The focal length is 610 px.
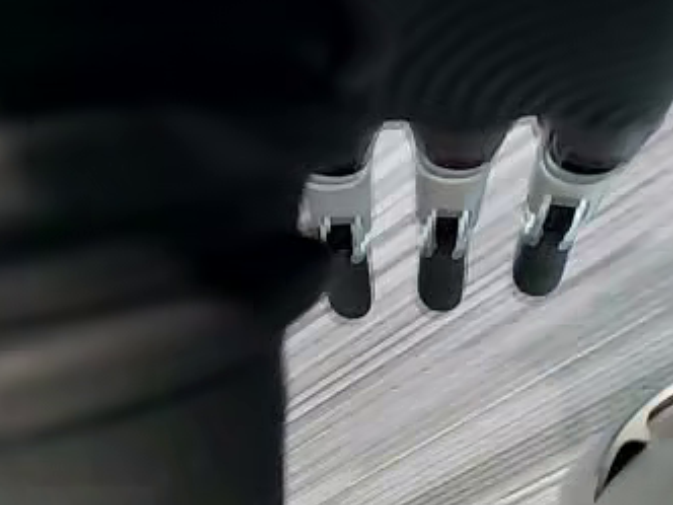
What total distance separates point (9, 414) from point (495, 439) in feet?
1.903

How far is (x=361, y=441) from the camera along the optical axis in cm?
65.2

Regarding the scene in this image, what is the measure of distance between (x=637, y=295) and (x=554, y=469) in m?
0.179

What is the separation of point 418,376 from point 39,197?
0.615 metres

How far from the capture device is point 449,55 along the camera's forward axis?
6.1cm

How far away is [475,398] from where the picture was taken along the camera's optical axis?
597mm

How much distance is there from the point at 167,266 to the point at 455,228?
0.087m

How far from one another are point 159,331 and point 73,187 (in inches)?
0.49

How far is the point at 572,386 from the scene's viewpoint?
21.66 inches

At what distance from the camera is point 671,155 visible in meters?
0.567

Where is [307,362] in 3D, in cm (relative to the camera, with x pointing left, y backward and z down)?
(3.6, -72.0, 13.0)

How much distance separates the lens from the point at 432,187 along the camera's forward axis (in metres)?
0.113

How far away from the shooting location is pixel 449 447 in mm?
597

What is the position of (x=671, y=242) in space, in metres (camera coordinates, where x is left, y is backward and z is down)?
(-0.304, -0.544, -0.009)

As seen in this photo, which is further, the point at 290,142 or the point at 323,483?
the point at 323,483

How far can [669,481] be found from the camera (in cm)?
16.7

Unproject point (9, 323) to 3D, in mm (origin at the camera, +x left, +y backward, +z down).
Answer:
(24, -49, 6)

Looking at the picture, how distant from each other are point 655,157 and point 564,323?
0.579 ft

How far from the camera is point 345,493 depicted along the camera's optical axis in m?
0.644

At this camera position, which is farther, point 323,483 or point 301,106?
point 323,483
